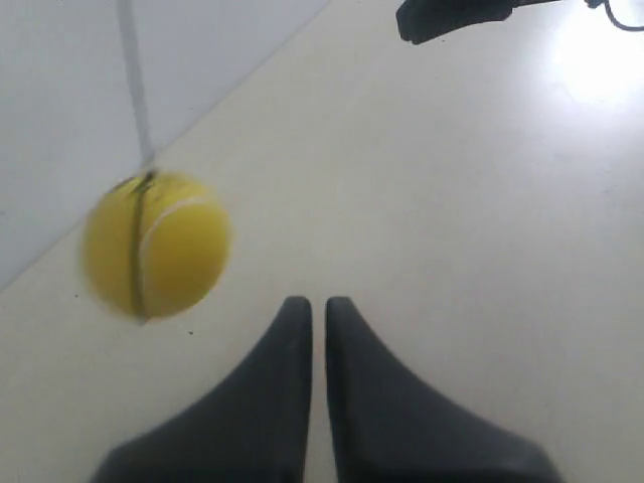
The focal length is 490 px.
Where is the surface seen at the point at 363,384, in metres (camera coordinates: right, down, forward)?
(0.006, 0.024, 0.073)

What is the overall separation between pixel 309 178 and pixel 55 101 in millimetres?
194

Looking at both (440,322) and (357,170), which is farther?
(357,170)

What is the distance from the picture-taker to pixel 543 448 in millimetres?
247

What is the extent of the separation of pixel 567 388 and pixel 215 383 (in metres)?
0.194

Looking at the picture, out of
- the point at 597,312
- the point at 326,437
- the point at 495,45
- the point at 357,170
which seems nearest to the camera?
the point at 326,437

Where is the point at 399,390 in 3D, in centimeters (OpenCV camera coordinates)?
(1.1, 2.5, 7.1)

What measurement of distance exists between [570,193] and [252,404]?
1.196 ft

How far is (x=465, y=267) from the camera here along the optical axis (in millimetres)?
333

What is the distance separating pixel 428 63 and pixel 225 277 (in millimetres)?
330

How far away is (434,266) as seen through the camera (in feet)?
1.099

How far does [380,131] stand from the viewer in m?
0.451

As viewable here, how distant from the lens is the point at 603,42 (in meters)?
0.527

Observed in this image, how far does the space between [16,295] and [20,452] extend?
0.399ft

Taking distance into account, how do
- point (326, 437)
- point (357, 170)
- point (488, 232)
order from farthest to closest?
point (357, 170), point (488, 232), point (326, 437)

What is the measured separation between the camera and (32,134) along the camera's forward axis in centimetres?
34.5

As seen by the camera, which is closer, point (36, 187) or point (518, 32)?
point (36, 187)

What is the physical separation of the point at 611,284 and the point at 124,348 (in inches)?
12.09

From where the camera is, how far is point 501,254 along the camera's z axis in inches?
13.28

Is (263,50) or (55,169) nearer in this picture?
(55,169)

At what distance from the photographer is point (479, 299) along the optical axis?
313mm

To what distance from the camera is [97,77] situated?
0.381 meters

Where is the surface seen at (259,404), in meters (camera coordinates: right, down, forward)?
(-0.008, 0.026, 0.069)
